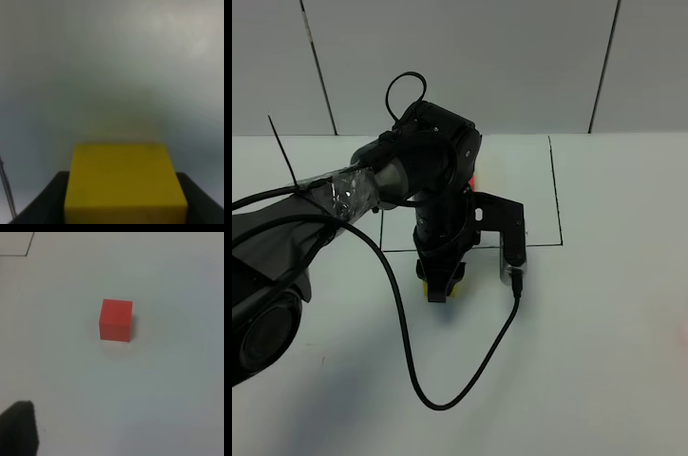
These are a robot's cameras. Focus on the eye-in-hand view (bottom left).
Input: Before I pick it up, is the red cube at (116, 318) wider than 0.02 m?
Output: Yes.
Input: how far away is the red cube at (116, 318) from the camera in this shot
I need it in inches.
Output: About 13.9 in.
